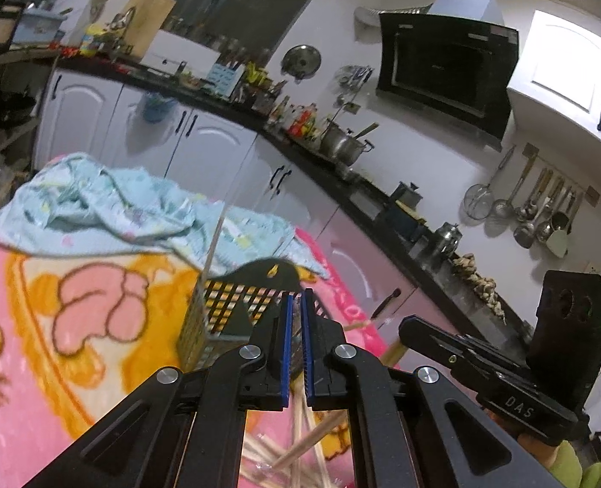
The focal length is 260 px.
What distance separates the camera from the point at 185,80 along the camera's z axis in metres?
1.299

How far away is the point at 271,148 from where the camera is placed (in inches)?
50.68

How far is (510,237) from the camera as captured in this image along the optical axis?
0.856 m

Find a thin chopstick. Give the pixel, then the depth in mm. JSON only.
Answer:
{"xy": [297, 422], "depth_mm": 293}

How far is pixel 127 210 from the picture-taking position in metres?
0.408

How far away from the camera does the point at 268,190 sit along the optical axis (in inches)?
49.17

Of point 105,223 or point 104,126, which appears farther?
point 104,126

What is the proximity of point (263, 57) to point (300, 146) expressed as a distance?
1.019 meters

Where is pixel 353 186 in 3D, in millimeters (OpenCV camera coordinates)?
(233, -254, 1129)

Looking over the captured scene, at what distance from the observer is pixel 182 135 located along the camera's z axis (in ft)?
3.994

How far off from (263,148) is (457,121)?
1.064 metres

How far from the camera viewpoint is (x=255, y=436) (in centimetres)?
25.3

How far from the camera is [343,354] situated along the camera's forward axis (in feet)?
0.251

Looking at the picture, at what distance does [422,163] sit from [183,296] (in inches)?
51.06

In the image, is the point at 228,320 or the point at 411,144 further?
the point at 411,144

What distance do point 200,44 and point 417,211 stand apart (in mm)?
1772

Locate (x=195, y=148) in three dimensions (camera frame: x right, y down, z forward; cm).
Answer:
(-57.2, -52.2, 129.8)

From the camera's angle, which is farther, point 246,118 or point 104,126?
point 246,118
